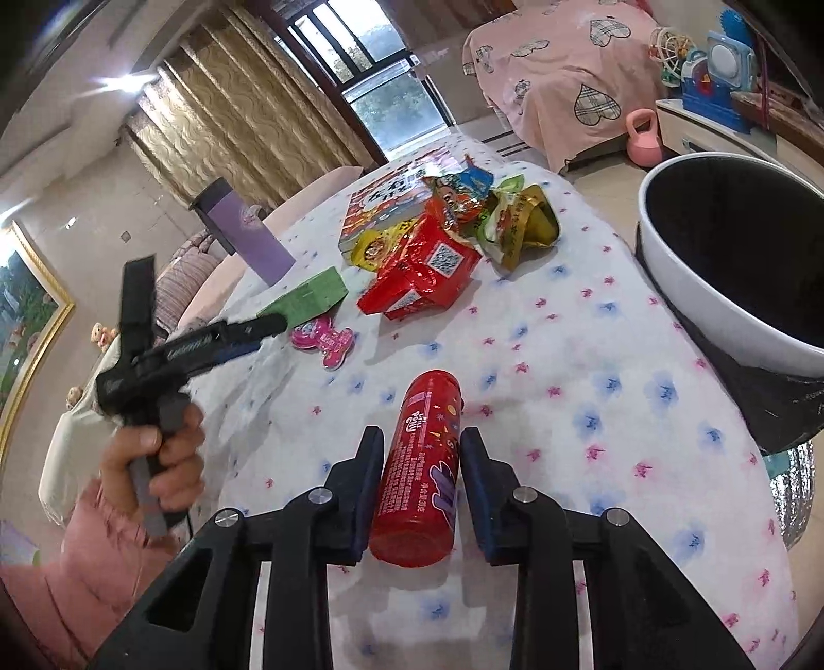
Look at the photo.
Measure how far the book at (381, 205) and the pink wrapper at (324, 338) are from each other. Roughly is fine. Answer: About 180 mm
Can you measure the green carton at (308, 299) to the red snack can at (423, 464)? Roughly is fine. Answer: About 219 mm
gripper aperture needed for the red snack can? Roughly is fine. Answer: About 24 mm
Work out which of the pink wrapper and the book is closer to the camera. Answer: The pink wrapper
